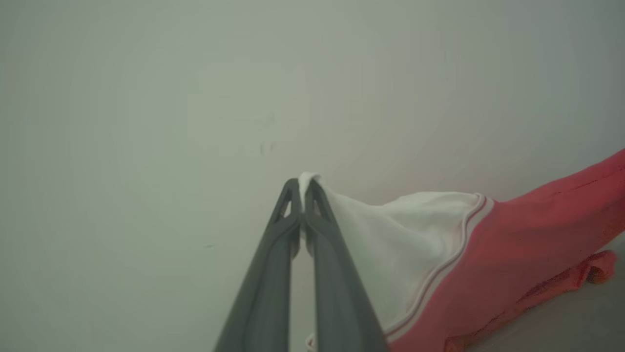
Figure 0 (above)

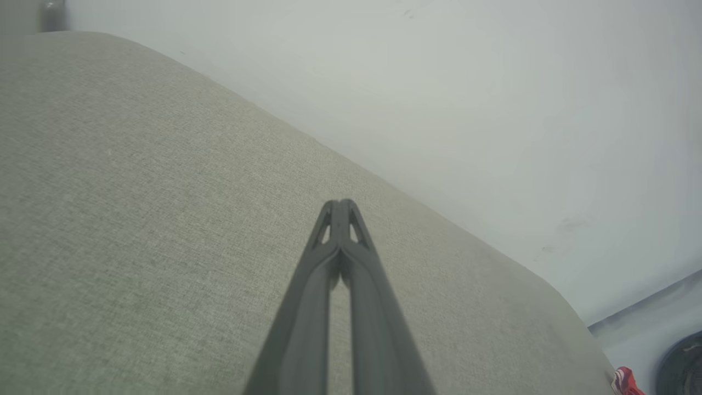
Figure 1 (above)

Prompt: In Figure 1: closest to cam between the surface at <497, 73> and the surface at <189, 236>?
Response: surface at <189, 236>

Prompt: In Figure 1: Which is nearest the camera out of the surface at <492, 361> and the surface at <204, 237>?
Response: surface at <204, 237>

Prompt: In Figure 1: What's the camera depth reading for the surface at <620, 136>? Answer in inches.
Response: 24.4

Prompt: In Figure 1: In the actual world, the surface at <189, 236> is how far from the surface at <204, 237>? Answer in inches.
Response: 0.4

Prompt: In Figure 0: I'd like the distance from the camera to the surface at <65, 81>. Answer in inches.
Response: 9.7

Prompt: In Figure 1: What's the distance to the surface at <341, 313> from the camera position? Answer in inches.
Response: 8.6

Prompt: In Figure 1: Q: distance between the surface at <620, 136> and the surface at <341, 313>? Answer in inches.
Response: 31.5

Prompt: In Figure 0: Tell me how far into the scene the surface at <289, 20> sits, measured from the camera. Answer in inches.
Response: 10.5

